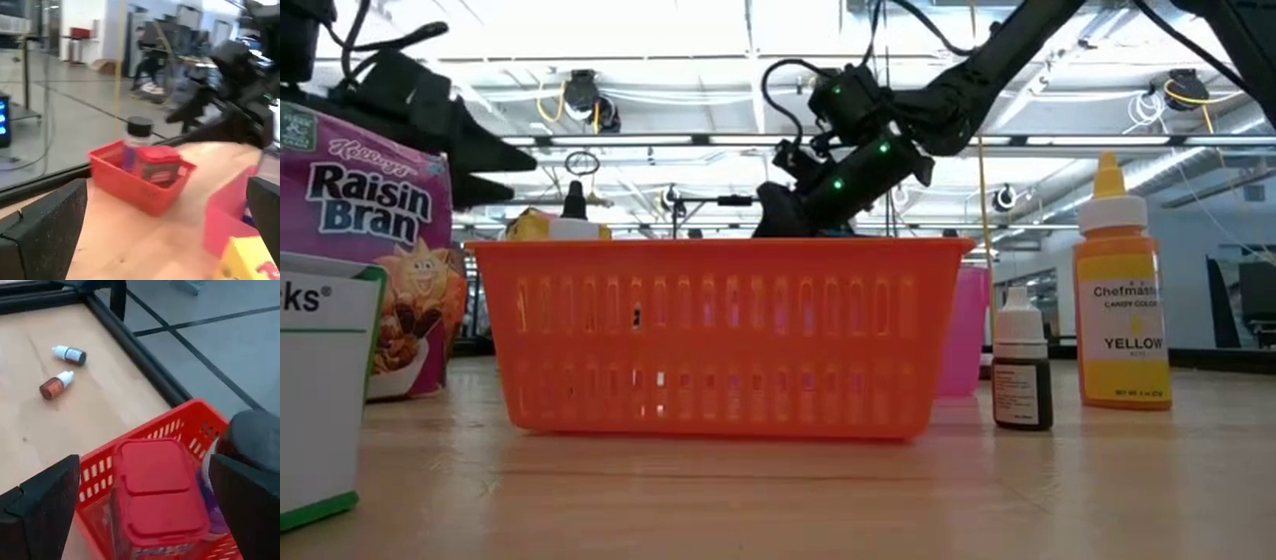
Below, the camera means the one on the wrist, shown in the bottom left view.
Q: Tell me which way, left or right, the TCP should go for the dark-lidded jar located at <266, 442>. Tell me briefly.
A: Right for the dark-lidded jar located at <266, 442>.
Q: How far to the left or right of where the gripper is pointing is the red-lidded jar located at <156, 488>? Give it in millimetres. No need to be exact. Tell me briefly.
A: Just about 10 millimeters to the right.
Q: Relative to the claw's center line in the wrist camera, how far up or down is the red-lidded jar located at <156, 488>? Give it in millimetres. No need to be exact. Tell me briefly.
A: A correction of 30 millimeters down.
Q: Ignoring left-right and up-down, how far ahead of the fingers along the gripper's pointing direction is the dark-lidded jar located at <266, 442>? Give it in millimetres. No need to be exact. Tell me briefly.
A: About 26 millimeters along the axis.
